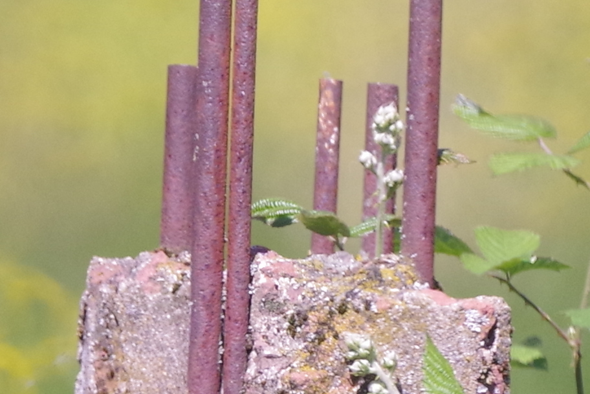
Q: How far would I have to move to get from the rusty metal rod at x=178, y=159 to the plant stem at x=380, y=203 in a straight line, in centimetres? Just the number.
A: 11.1
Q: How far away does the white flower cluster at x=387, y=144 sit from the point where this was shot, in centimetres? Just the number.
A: 64.4
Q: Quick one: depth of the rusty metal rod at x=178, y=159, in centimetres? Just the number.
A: 65.9
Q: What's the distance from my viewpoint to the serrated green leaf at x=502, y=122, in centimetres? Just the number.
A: 67.2
